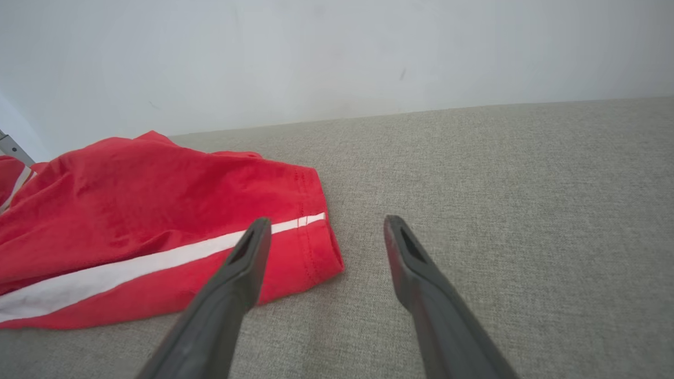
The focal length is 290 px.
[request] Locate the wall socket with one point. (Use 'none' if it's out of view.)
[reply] none
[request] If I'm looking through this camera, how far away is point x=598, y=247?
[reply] About 0.142 m from the camera.
